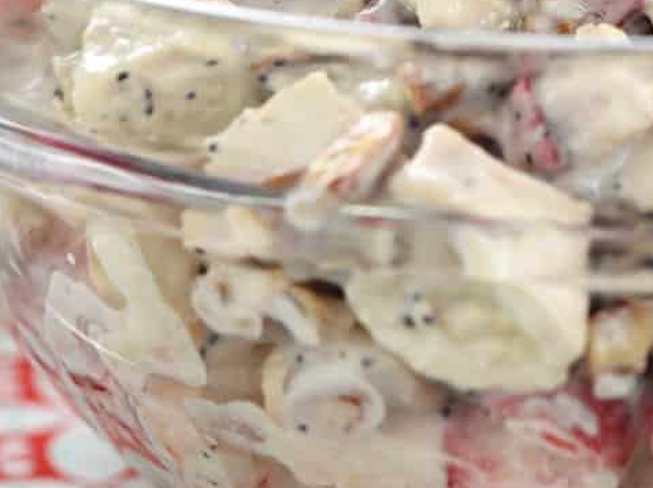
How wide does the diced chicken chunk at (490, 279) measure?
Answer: ~2.9 centimetres
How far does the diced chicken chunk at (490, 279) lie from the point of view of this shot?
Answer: ~35.7 centimetres
